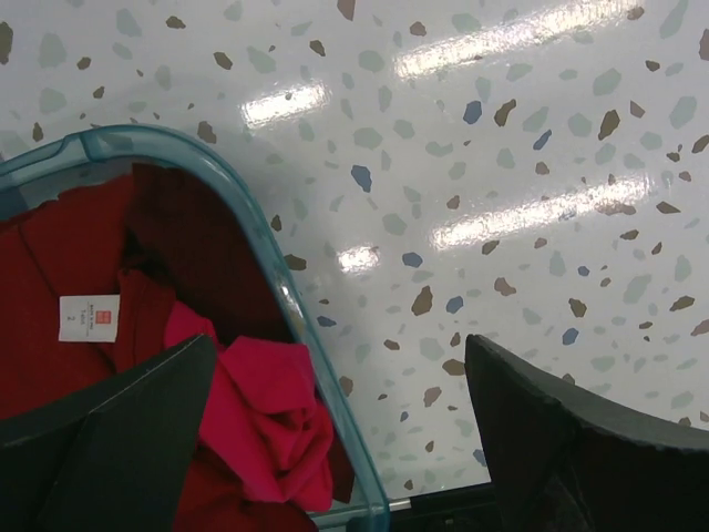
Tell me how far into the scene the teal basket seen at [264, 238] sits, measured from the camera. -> 253 mm
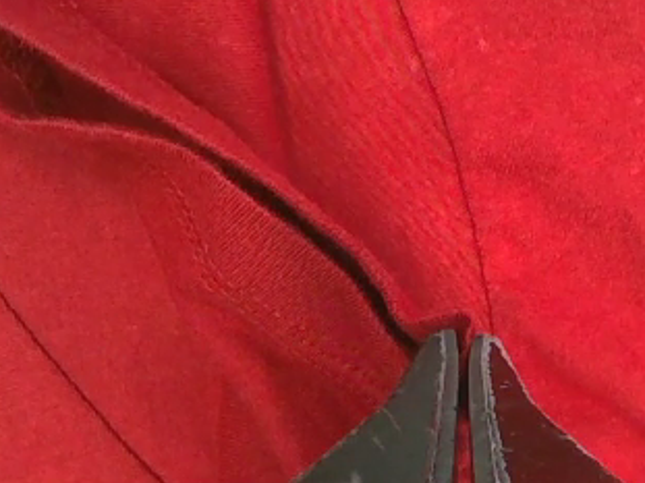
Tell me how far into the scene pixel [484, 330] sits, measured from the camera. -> 183 mm
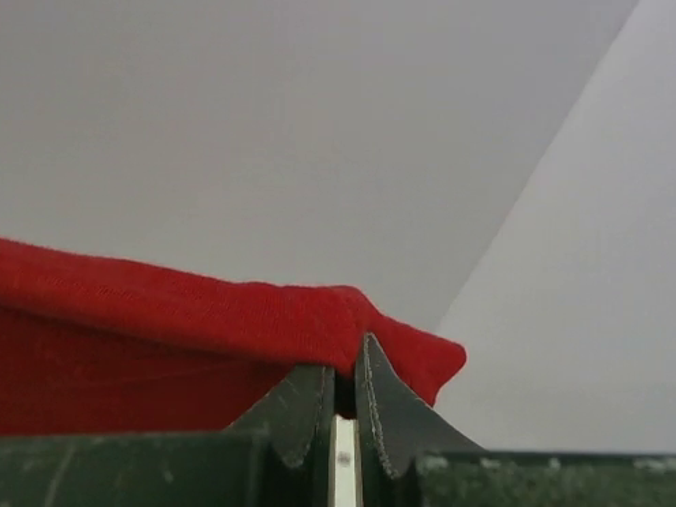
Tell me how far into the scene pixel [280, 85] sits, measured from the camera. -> 424 mm
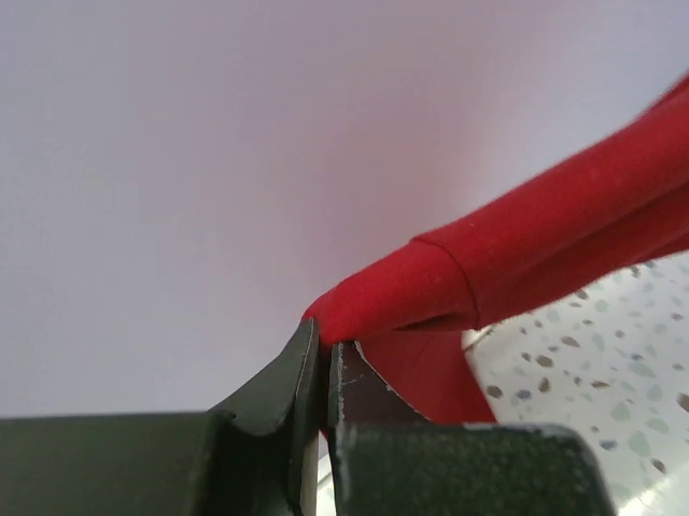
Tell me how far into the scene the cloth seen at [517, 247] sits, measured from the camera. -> 130 mm
